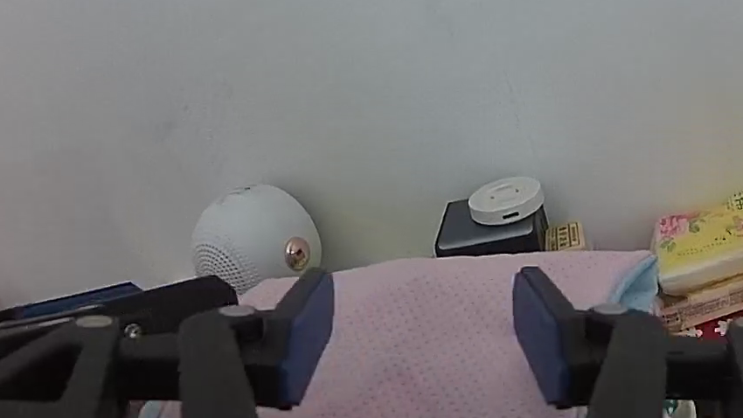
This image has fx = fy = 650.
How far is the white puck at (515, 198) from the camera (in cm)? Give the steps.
Physical size ~ 3.9 cm
Edges: (469, 210), (543, 192)
Apparent size = sqrt((543 - 469)**2 + (210 - 192)**2) = 76 px
Distance from the camera = focal length * physical size / apparent size = 650 * 3.9 / 76 = 33.4 cm
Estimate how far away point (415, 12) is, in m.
0.357
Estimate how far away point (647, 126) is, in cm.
33.4
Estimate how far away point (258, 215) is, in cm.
37.5
